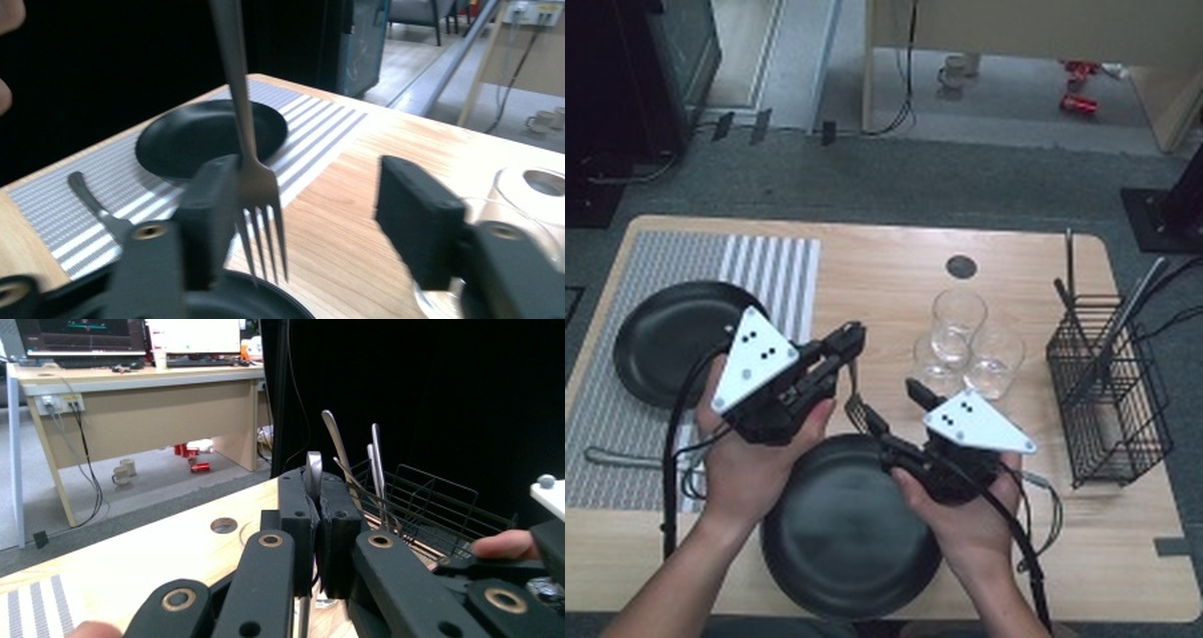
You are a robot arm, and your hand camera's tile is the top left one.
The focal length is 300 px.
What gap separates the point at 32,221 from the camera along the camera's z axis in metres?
0.333

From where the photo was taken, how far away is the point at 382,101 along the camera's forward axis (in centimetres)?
198.3

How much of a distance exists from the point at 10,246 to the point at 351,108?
49.5 centimetres

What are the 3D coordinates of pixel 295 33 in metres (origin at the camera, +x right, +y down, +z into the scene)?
(0.063, -0.611, 1.430)

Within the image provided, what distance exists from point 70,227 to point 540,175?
0.461 metres

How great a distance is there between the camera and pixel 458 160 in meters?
0.398

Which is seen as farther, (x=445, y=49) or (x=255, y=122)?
(x=445, y=49)

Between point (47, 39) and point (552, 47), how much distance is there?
1807 mm

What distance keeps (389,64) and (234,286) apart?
2663mm

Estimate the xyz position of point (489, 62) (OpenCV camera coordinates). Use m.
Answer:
(0.938, -0.443, 1.332)

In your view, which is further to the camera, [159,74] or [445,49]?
[445,49]

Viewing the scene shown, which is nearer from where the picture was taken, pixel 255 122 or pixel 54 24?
pixel 255 122

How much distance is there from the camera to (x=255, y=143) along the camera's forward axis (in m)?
0.430

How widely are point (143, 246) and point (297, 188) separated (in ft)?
0.991

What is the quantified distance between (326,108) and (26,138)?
960mm

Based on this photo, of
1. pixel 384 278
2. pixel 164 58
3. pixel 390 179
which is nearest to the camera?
pixel 390 179

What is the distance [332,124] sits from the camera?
482mm

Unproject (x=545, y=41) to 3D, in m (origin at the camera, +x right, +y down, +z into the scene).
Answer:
(1.052, -0.474, 1.179)

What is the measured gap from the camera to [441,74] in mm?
2339

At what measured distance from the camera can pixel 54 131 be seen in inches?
38.06

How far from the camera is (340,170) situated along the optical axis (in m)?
0.388

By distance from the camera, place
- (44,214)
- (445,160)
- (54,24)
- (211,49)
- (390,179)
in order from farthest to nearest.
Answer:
(211,49) → (54,24) → (445,160) → (44,214) → (390,179)

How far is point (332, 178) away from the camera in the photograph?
377 mm
